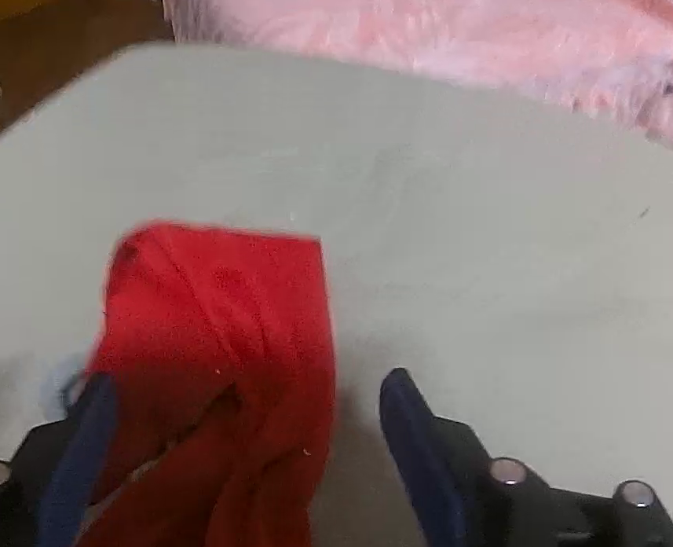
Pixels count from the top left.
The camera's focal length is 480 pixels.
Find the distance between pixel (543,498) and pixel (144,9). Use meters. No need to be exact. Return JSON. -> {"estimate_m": 2.64}
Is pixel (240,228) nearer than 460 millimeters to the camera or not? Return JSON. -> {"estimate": true}
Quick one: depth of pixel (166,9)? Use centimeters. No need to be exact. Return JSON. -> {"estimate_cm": 141}
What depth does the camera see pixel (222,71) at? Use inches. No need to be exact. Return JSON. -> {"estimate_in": 13}
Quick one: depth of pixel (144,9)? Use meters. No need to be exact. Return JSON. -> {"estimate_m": 2.08}
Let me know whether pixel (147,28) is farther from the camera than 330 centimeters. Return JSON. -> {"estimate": false}
